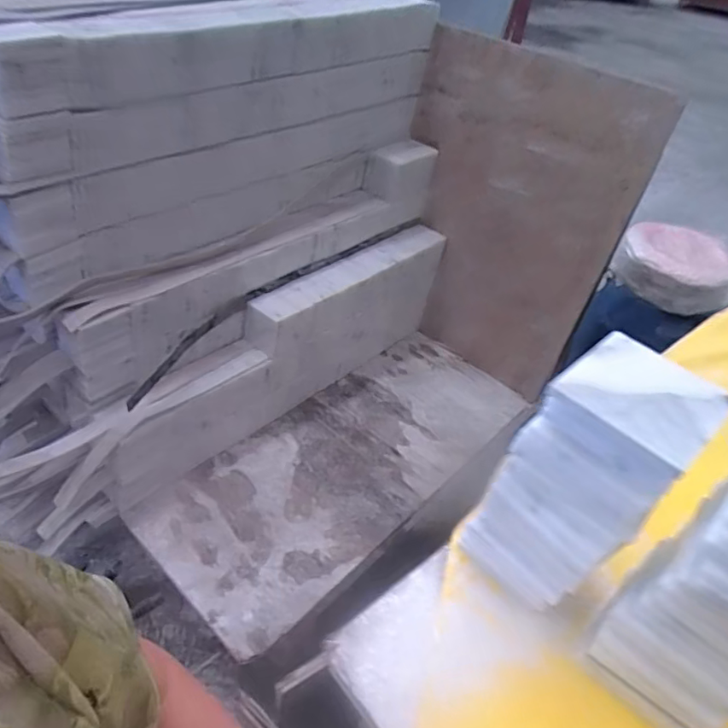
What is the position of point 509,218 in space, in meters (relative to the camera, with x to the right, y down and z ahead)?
(0.395, -0.395, 1.507)

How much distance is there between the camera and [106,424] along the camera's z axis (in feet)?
3.646

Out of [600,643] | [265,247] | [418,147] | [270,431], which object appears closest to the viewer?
[600,643]

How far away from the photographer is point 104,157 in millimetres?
980

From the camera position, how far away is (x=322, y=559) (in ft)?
3.765

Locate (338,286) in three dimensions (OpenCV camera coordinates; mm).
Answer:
(-64, -195, 1396)

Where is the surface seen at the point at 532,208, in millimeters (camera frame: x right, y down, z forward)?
(440, -406, 1455)

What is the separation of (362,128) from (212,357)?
703 mm

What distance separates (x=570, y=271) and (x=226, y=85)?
0.896 metres

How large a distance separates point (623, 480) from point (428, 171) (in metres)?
1.352

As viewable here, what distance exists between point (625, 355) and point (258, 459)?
104.9cm

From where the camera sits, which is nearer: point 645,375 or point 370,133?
point 645,375

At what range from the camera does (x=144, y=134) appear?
1.001m

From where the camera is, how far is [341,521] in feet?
4.027

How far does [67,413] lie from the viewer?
3.886 feet

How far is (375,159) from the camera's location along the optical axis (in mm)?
1508

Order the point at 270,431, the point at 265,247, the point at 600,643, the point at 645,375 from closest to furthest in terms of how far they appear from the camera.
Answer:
the point at 645,375
the point at 600,643
the point at 265,247
the point at 270,431

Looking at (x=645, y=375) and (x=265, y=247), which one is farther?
(x=265, y=247)

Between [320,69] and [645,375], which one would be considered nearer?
[645,375]

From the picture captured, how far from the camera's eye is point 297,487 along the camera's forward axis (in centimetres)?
129.4

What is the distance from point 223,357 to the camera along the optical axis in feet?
4.144

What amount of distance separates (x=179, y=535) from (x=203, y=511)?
7.0 cm

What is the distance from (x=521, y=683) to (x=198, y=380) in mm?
889
